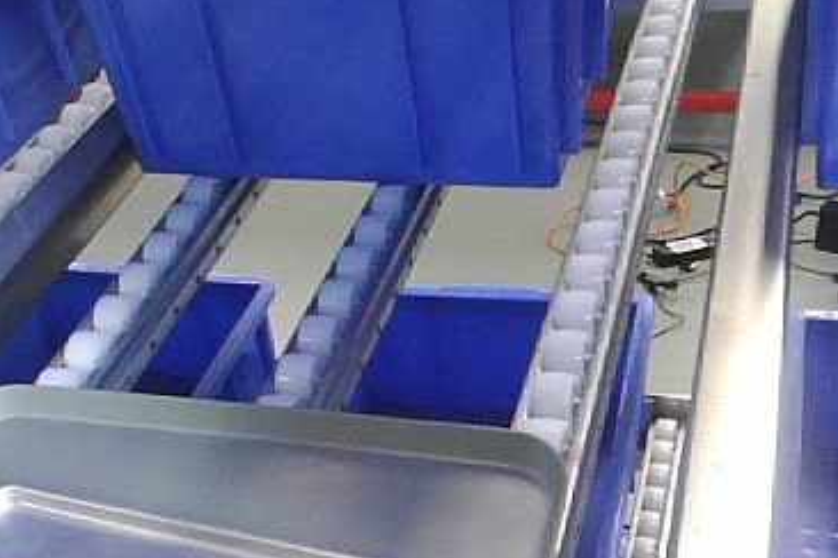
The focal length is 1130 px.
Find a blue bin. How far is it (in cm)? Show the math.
Position in the image: (312, 10)
Edge pixels: (88, 14), (605, 14)
Size in pixels = 605 - 88 = 517 px
Real size ≈ 35.1 cm
Distance from the camera = focal length * real size / size in pixels = 1130 * 35.1 / 517 = 76.7 cm
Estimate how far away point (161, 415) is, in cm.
56.8
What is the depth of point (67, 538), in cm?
53.5
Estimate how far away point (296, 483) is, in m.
0.528
